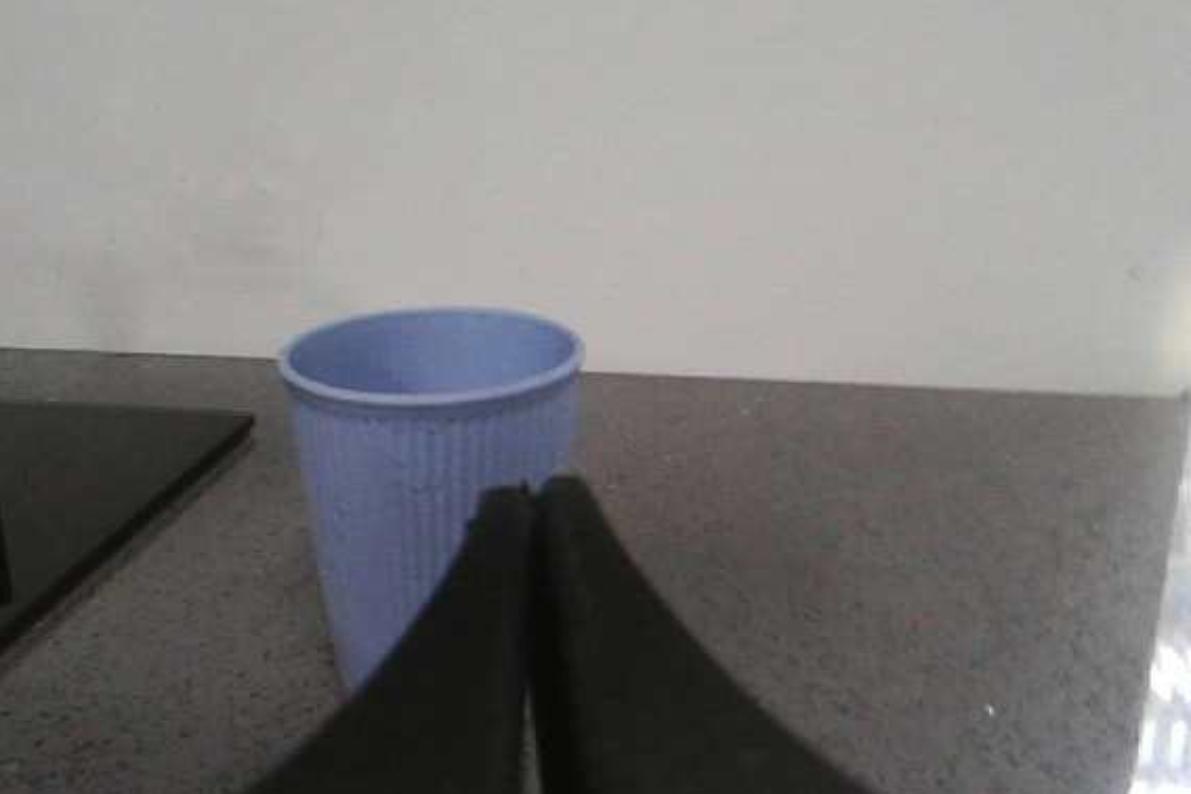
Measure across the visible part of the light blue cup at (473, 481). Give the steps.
Physical size ~ 6.8 cm
Endpoints: (309, 513), (567, 463)
Size in the image = sqrt((567 - 309)**2 + (513 - 463)**2) = 263 px
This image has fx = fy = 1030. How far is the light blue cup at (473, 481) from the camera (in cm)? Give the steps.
Distance from the camera = focal length * physical size / size in the image = 1030 * 6.8 / 263 = 26.6 cm
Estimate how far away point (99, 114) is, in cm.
59.2
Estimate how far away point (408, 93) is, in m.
0.57
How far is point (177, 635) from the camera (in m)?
0.33
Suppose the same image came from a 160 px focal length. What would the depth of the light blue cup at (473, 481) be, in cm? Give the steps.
Distance from the camera = focal length * physical size / size in the image = 160 * 6.8 / 263 = 4.1 cm
